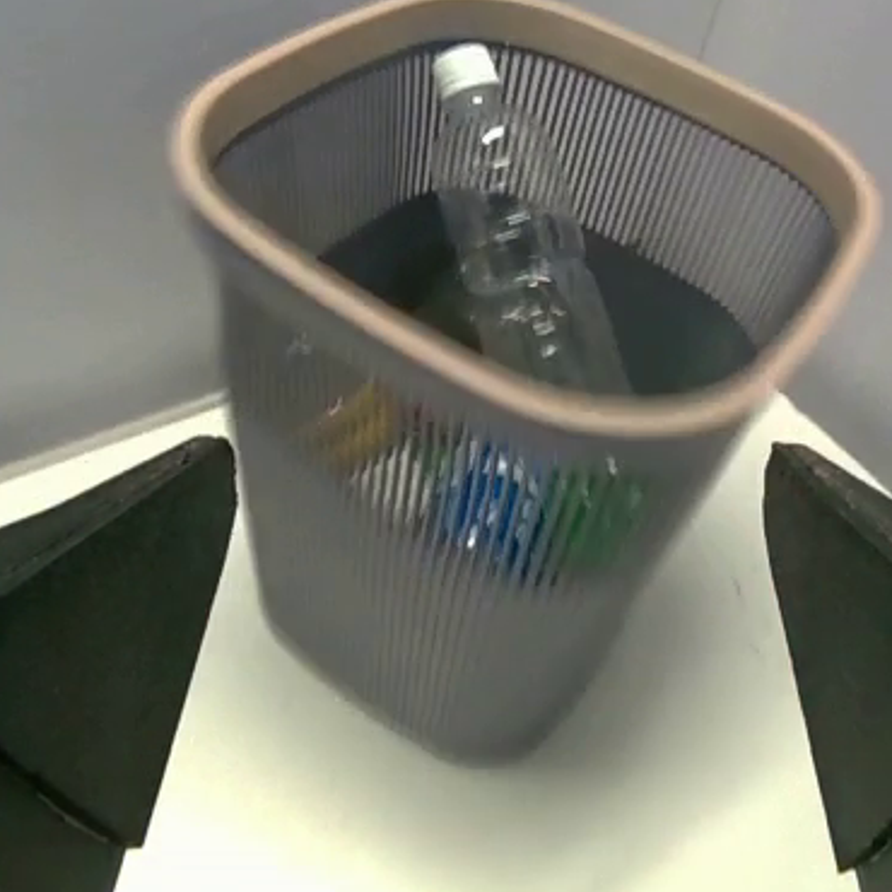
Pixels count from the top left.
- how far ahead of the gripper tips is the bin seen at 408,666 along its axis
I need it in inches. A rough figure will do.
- approx. 3 in
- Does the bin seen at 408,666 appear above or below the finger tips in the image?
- below
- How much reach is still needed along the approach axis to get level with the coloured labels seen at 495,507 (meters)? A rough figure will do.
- approx. 0.09 m
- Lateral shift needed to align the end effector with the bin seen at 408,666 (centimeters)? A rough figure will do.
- left 5 cm
